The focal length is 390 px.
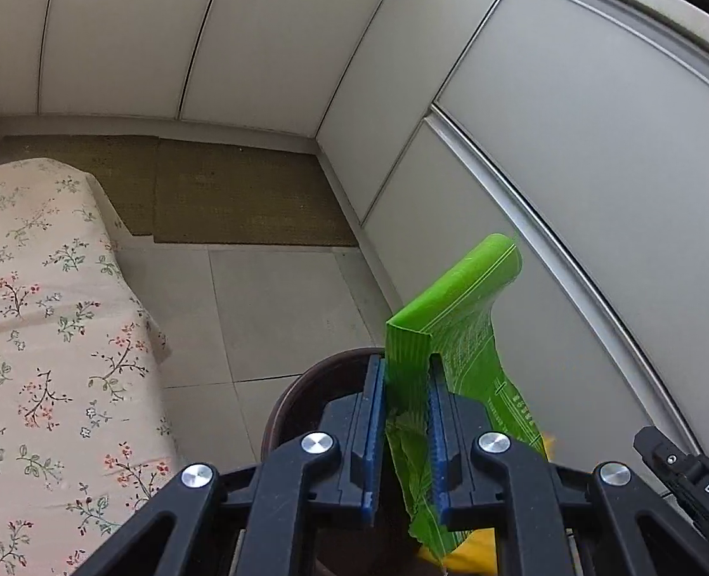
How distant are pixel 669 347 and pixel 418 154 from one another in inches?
21.37

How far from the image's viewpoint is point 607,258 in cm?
39.9

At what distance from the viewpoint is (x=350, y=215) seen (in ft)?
3.22

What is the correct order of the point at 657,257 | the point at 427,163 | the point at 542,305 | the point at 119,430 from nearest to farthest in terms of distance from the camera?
the point at 119,430 < the point at 657,257 < the point at 542,305 < the point at 427,163

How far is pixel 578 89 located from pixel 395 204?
42.6 centimetres

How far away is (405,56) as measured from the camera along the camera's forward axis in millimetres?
716

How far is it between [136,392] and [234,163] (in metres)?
0.82

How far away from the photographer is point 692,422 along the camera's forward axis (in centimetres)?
29.7

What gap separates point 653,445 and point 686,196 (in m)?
0.30

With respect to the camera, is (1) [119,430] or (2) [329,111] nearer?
(1) [119,430]

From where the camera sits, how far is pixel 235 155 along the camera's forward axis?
1.01 meters

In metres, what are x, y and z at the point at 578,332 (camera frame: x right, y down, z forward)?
(0.283, 0.060, 0.438)

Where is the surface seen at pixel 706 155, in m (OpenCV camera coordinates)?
(0.375, -0.143, 0.275)

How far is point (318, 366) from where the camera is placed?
0.35 m

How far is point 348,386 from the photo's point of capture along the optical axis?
0.39 meters

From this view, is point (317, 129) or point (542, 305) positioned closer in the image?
point (542, 305)

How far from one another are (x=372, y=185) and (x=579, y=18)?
0.55m

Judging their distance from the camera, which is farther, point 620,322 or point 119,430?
point 620,322

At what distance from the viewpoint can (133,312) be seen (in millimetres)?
341

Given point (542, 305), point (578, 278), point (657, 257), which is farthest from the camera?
point (542, 305)

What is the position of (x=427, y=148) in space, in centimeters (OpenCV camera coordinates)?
(13.0, -25.6, 67.5)

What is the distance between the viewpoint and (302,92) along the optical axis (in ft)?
3.09
